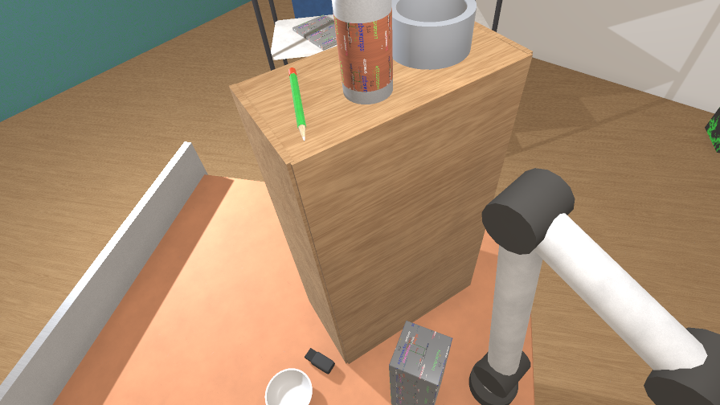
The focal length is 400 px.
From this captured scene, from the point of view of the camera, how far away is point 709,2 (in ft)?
6.455

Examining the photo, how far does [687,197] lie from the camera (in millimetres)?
1880

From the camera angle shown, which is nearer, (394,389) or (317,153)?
(317,153)

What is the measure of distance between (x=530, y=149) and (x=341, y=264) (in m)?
1.941

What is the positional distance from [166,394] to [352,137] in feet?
2.143

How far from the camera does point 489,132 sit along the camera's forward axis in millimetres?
498

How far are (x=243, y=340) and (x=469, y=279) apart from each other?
1.538 ft

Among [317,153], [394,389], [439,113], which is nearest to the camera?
[317,153]

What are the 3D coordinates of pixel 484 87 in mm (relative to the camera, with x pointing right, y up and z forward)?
(134, 124, 433)

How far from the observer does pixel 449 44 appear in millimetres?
418

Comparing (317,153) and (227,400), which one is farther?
(227,400)

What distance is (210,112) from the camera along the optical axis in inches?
102.91

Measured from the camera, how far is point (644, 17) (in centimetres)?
218.3

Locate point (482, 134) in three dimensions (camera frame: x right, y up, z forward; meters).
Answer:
(0.150, 0.083, 0.491)

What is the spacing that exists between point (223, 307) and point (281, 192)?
0.489 meters

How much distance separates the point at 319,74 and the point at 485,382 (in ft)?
1.716

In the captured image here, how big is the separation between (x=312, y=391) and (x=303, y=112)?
1.708 ft

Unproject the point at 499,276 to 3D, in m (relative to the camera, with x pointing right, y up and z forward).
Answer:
(0.160, -0.085, 0.459)

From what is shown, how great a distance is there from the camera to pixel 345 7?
336 mm

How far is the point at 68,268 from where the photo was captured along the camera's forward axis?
188.4 cm

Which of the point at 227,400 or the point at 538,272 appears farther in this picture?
the point at 227,400

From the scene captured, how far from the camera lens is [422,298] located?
0.736 meters

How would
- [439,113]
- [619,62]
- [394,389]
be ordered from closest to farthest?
[439,113]
[394,389]
[619,62]
